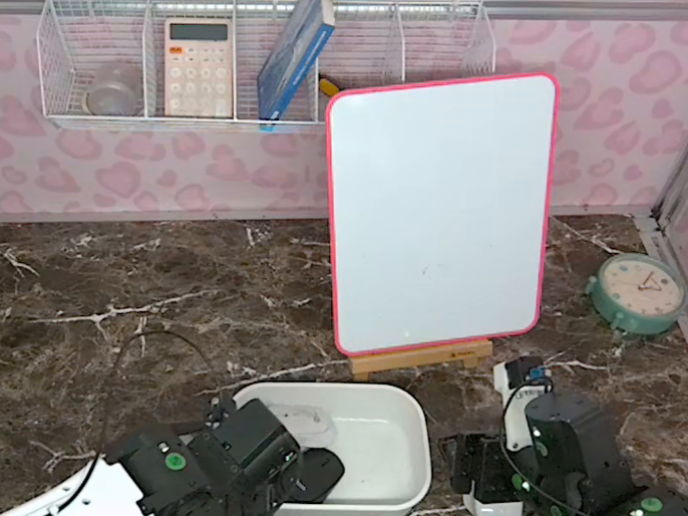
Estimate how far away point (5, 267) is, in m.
1.177
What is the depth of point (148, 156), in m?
1.189
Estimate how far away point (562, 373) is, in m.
1.036
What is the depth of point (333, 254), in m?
0.935
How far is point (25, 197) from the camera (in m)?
1.252
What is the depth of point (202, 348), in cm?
107.1
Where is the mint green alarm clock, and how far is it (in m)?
(634, 294), 1.090 m
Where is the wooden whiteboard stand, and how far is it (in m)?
(449, 354), 0.998 m
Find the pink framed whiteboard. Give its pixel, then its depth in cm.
(440, 193), 90.6 cm
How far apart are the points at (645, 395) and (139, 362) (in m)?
0.694
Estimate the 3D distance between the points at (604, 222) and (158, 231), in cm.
72.7
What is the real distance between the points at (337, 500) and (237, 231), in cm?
47.8
